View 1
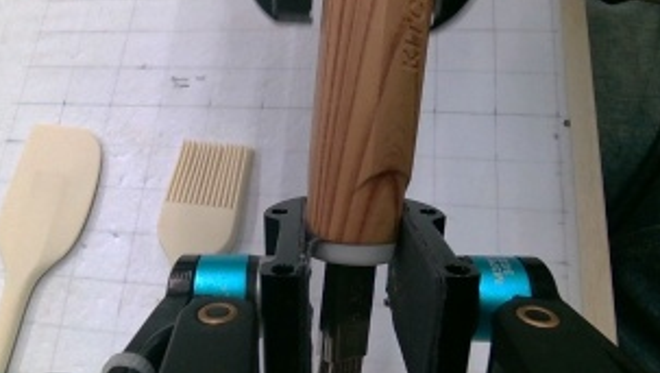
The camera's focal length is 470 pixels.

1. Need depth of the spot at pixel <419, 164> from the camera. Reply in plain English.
Close to 190 millimeters.
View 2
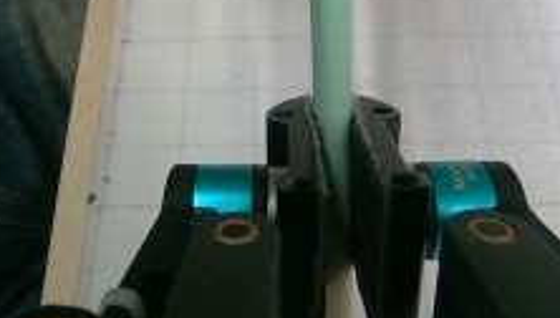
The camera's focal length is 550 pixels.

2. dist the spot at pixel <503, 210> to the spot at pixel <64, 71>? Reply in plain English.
258 millimeters
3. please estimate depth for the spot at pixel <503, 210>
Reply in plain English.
Approximately 76 millimeters.
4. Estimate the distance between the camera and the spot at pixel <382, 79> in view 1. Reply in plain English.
Approximately 81 millimeters.
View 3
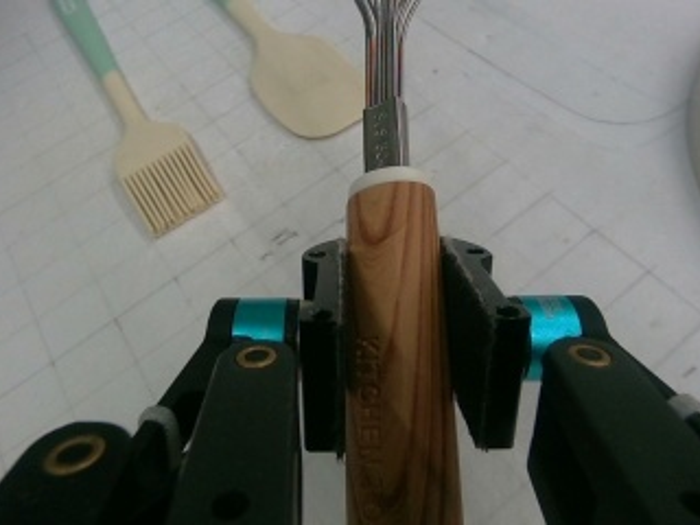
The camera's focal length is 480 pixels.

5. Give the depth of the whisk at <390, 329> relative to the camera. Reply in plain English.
I'd say 78 millimeters.
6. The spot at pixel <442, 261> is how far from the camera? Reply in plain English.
Its depth is about 87 millimeters.
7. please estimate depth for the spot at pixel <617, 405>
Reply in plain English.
Its depth is about 57 millimeters.
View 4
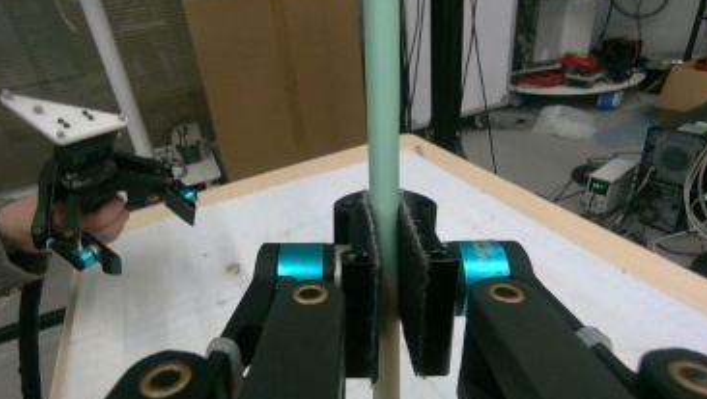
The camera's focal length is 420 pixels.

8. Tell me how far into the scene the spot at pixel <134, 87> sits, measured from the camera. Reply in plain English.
2300 millimeters, roughly.
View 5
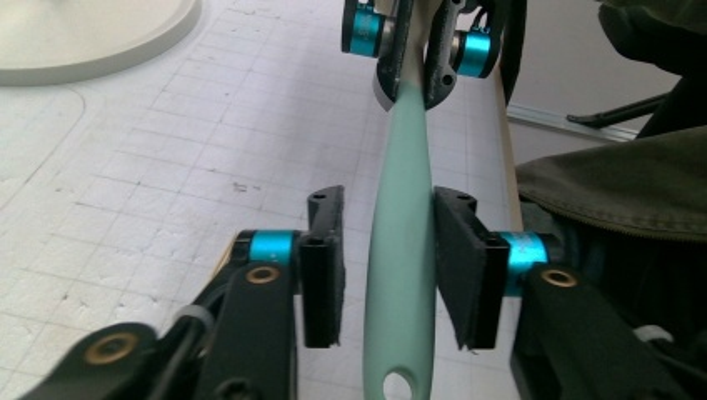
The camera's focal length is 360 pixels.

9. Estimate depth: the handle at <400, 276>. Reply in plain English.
It's 84 millimeters away.
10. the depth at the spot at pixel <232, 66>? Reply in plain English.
Maybe 273 millimeters.
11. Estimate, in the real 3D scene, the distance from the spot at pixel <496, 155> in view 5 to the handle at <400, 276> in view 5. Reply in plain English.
Approximately 197 millimeters.
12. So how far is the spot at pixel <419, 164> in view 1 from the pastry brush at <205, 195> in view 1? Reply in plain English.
Straight line: 85 millimeters.
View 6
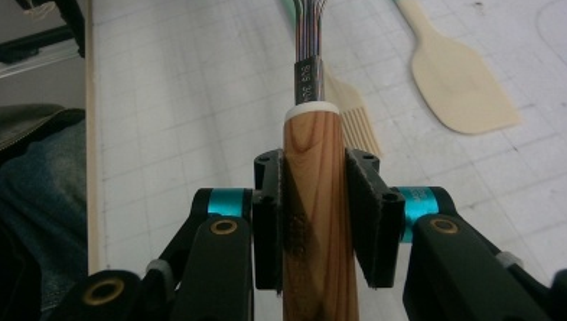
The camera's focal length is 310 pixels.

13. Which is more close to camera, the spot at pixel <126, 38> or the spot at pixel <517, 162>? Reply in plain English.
The spot at pixel <517, 162> is the nearer one.
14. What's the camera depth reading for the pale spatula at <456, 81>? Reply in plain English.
177 millimeters, roughly.
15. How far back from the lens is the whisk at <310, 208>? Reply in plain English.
About 78 millimeters from the camera.
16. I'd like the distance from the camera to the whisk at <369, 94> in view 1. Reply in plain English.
81 millimeters.
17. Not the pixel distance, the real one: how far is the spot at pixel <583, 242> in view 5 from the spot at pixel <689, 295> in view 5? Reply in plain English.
It's about 84 millimeters.
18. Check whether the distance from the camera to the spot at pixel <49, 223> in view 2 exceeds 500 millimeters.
no
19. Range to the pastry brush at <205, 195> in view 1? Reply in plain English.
It's 185 millimeters away.
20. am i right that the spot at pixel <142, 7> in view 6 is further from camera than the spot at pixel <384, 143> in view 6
yes
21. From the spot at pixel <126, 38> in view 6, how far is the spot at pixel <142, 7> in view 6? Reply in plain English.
33 millimeters
